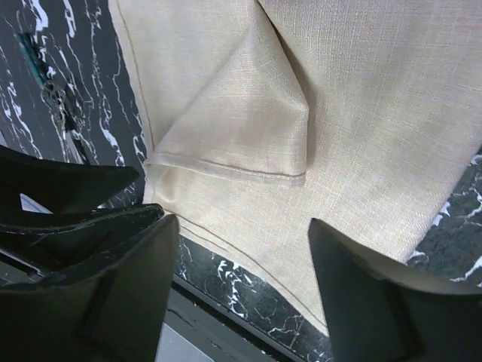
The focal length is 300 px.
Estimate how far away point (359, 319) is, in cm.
8.1
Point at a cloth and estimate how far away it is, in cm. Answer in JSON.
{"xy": [290, 112], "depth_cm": 18.1}
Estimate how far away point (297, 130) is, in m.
0.18
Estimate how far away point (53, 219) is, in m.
0.18
